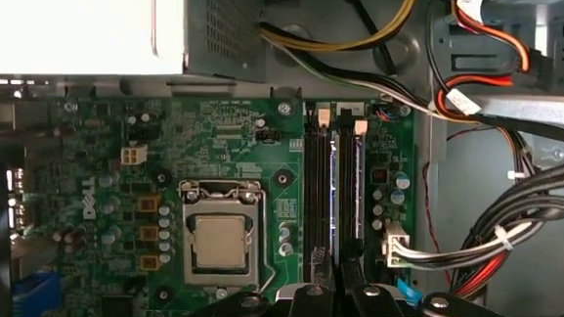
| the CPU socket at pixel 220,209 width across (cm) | 5 |
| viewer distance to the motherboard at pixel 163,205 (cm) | 23 |
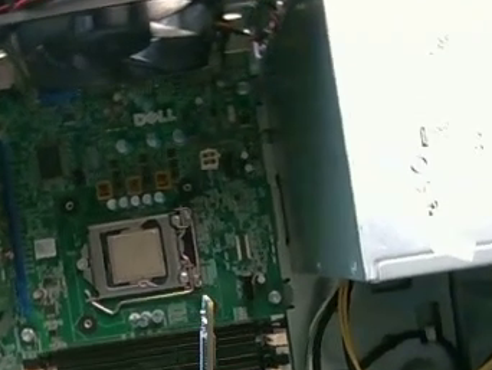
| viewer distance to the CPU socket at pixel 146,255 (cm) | 35 |
